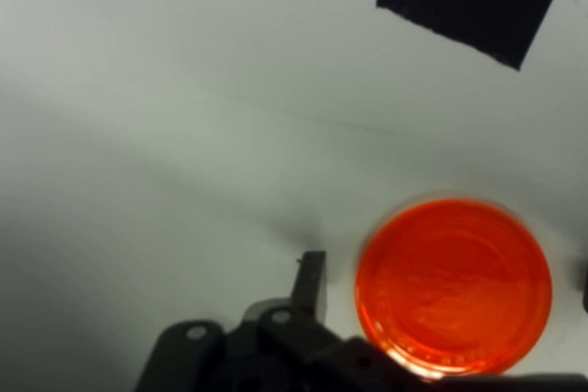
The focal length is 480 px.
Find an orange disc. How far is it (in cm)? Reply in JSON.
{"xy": [454, 282], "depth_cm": 16.4}
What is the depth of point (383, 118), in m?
0.157
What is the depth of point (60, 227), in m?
0.170
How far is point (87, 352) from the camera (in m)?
0.179
